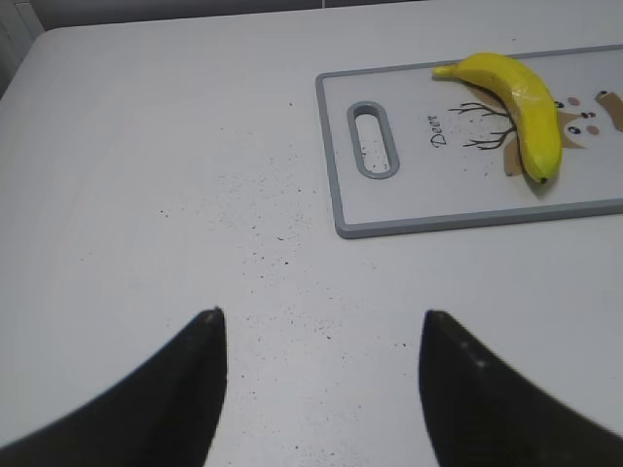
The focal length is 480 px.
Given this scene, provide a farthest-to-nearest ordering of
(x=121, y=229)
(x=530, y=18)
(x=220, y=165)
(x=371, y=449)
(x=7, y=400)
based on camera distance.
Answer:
(x=530, y=18), (x=220, y=165), (x=121, y=229), (x=7, y=400), (x=371, y=449)

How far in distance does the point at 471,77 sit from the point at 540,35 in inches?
5.82

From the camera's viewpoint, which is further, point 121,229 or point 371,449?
point 121,229

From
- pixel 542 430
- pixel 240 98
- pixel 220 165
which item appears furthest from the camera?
pixel 240 98

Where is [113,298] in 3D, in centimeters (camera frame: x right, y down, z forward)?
(-15.8, 6.2, 37.8)

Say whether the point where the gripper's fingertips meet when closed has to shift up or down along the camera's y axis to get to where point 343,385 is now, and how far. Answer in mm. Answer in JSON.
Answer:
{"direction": "down", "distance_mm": 82}

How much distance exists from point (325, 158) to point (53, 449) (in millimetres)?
407

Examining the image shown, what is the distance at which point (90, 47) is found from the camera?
0.604 metres

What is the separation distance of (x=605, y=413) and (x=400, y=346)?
0.440 feet

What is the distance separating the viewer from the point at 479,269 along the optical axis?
0.379 meters

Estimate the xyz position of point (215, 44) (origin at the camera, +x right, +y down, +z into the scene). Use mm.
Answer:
(-122, -216, 595)

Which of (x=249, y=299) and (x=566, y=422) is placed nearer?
(x=566, y=422)

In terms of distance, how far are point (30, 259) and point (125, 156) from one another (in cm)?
13.1

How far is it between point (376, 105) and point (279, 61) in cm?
14.3

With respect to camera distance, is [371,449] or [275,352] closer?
[371,449]

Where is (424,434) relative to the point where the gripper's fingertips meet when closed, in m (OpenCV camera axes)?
(0.068, 0.105, 0.186)

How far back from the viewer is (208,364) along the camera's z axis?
0.108 metres

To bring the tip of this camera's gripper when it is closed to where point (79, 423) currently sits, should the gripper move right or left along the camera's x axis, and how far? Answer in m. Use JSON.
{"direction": "left", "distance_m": 0.037}

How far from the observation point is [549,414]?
0.075 m

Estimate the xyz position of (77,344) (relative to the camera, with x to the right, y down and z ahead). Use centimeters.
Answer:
(-17.4, 9.3, 35.5)

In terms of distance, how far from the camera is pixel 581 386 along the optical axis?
1.050 ft

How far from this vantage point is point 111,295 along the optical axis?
1.245 ft

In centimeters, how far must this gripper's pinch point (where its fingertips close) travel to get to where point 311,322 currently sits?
24.1

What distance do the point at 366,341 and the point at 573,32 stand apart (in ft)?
1.537

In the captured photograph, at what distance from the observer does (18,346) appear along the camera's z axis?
0.356 metres

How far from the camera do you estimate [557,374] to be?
1.069 ft

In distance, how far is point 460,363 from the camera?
0.310ft
